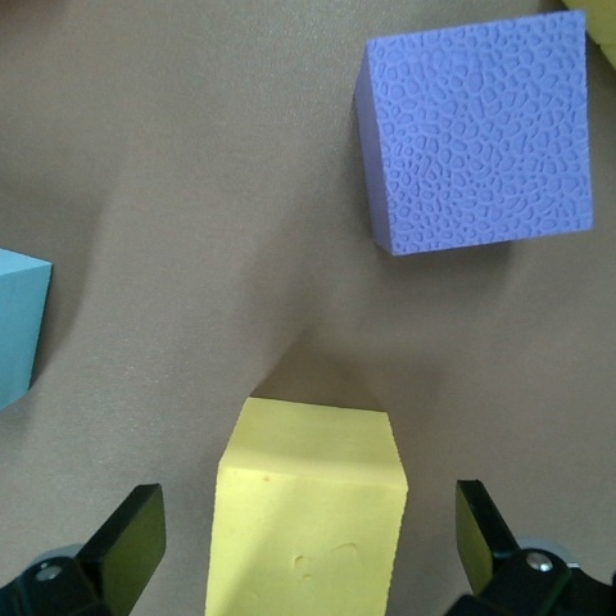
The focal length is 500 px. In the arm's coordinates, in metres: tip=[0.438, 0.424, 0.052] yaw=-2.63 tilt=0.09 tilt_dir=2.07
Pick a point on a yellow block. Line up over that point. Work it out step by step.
Yellow block: pixel (309, 497)
Where the gripper would land: (310, 490)
Error right in the picture: about 0.000 m
Error up in the picture: about 0.002 m
Picture right, in the arm's axes = (cos(yaw), sin(yaw)) = (cos(-2.63), sin(-2.63)) = (-0.872, -0.490)
Picture up, in the arm's axes = (-sin(yaw), cos(yaw)) = (0.490, -0.872)
Move = error right * picture right + error up * picture up = 0.000 * (-0.872, -0.490) + 0.002 * (0.490, -0.872) = (0.001, -0.002) m
New position = tip + move = (0.438, 0.424) + (0.001, -0.002) = (0.439, 0.422) m
Distance to move = sqrt(0.001^2 + (-0.002)^2) = 0.002 m
Already lined up (within 0.02 m)? 0.002 < 0.02, so yes
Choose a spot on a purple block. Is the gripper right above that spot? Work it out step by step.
Purple block: pixel (472, 112)
Where the gripper would land: (310, 490)
Error right in the picture: about 0.049 m
Error up in the picture: about 0.117 m
Picture right, in the arm's axes = (cos(yaw), sin(yaw)) = (cos(-2.63), sin(-2.63)) = (-0.872, -0.490)
Picture up, in the arm's axes = (-sin(yaw), cos(yaw)) = (0.490, -0.872)
Move = error right * picture right + error up * picture up = 0.049 * (-0.872, -0.490) + 0.117 * (0.490, -0.872) = (0.015, -0.126) m
New position = tip + move = (0.438, 0.424) + (0.015, -0.126) = (0.453, 0.298) m
Distance to move = sqrt(0.015^2 + (-0.126)^2) = 0.127 m
Lined up (within 0.02 m)? 0.127 >= 0.02, so no
